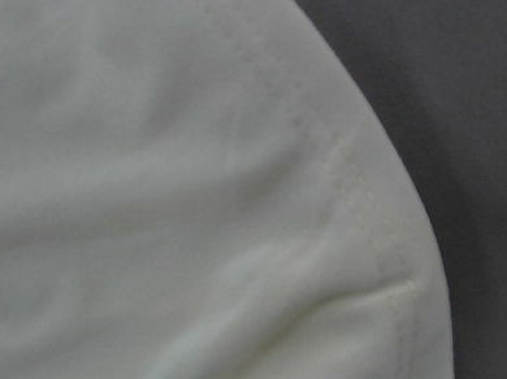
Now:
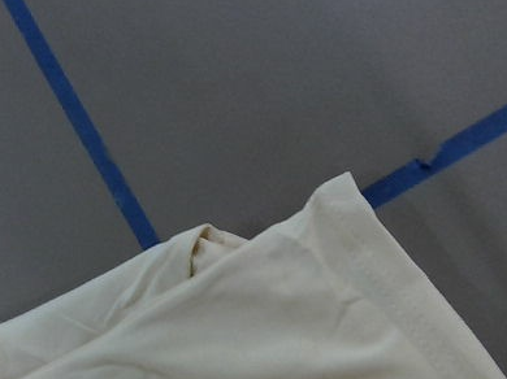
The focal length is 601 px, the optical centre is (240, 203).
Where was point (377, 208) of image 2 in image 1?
out of view
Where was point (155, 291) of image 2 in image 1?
out of view
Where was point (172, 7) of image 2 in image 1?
out of view
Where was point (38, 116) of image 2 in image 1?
out of view
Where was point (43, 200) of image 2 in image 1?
out of view
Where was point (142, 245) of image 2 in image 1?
out of view
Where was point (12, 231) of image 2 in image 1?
out of view
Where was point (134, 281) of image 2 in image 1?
out of view
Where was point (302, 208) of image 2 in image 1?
out of view
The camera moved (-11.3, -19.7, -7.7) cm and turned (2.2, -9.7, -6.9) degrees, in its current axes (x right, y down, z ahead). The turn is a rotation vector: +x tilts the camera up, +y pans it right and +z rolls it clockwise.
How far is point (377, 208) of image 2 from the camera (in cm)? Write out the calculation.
Match in image 1: out of view, so can't triangulate
Depth by eye: about 26.3 cm
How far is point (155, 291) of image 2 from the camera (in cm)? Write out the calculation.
Match in image 1: out of view, so can't triangulate
Depth by eye: about 28.3 cm
